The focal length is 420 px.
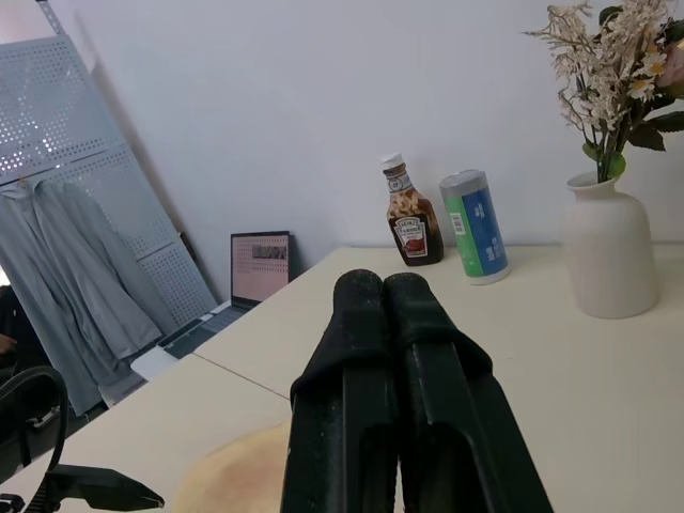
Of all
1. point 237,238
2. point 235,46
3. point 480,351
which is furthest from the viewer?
point 237,238

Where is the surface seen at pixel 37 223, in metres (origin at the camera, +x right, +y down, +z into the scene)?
(-0.902, -0.105, 1.263)

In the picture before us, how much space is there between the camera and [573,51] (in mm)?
349

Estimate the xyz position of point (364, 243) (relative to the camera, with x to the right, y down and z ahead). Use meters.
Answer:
(0.064, -0.032, 0.902)

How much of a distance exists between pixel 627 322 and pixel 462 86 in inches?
14.73

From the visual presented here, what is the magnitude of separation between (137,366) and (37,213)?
0.566m

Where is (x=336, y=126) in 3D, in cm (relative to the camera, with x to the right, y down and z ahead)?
(0.2, -25.1, 79.9)

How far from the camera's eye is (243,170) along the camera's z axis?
1100mm

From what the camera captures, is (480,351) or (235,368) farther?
(235,368)

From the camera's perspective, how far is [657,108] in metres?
0.354

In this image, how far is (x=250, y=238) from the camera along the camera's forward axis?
47.95 inches

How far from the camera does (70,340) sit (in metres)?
1.308

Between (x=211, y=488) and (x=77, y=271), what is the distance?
1.192m

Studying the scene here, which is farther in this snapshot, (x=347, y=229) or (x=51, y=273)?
(x=51, y=273)

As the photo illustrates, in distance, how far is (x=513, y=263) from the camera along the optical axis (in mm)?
602

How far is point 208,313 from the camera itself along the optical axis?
1.350 m

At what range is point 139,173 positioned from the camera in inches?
59.06

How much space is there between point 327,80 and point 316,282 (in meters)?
0.377

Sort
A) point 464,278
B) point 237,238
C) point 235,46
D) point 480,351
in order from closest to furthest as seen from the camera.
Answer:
point 480,351 → point 464,278 → point 235,46 → point 237,238

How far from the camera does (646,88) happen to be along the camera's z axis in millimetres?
333

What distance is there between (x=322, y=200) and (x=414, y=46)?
39.7cm

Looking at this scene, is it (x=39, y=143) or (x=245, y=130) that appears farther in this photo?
(x=39, y=143)

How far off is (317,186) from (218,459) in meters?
0.639
